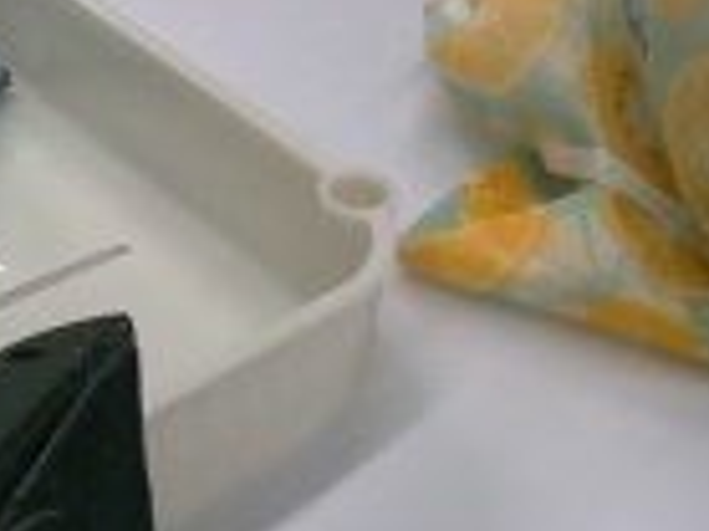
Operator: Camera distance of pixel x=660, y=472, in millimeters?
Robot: 229 mm
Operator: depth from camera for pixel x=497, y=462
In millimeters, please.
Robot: 227 mm
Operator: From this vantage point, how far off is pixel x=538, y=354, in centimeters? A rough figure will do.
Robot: 25 cm
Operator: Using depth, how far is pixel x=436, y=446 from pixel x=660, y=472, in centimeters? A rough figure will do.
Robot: 5 cm
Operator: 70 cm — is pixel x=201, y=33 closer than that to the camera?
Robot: yes
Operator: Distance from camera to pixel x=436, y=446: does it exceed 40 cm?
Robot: no
